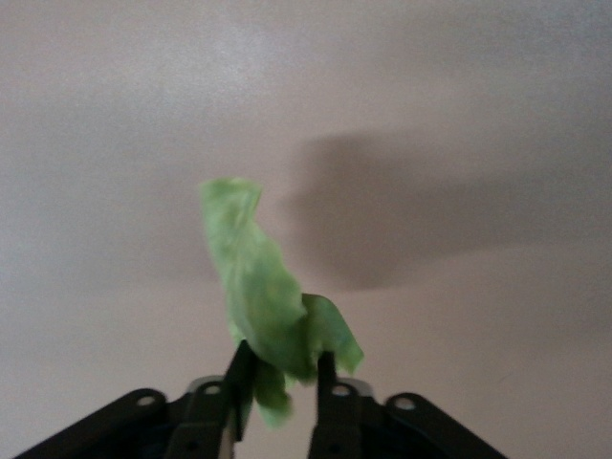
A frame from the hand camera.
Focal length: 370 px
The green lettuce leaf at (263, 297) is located 1.5in from the end effector's fingertips.
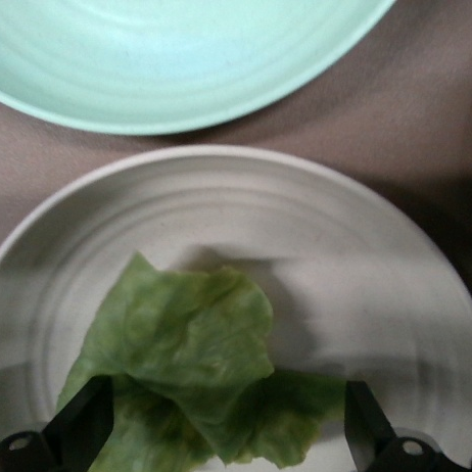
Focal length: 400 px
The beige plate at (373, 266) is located 3.2in from the end effector's fingertips.
